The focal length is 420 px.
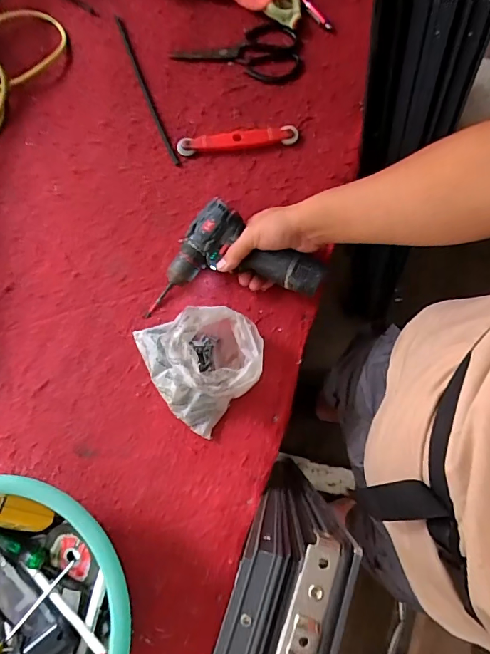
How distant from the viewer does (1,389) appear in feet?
2.016

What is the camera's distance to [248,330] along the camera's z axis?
0.574 m

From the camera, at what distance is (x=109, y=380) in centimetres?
61.2

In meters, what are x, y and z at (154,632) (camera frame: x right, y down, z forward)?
(-0.116, 0.392, 0.534)

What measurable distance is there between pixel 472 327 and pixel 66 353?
53.8 centimetres

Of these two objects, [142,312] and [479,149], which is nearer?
[479,149]

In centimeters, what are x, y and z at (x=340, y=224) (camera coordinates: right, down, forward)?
(11.8, -12.7, 51.6)

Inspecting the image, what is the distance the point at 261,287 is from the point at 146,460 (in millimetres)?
299

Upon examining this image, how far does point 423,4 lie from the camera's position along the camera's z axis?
48.1 centimetres

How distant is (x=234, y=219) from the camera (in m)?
0.601

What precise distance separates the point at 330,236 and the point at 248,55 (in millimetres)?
461

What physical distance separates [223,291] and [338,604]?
45.8cm

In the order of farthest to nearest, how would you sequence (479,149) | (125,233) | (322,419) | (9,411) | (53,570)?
1. (322,419)
2. (125,233)
3. (9,411)
4. (53,570)
5. (479,149)

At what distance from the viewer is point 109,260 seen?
26.08 inches

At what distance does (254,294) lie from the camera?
2.046ft

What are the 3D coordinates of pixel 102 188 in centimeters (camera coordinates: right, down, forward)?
(-23.5, -22.9, 69.0)

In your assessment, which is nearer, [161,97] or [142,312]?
[142,312]

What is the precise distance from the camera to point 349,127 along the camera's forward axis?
0.716m

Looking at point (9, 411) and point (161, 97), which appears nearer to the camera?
point (9, 411)

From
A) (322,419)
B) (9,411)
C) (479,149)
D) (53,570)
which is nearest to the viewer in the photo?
(479,149)

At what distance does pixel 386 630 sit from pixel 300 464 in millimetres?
522

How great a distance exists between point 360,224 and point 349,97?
38.0 centimetres

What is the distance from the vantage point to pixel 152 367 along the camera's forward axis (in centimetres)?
57.5
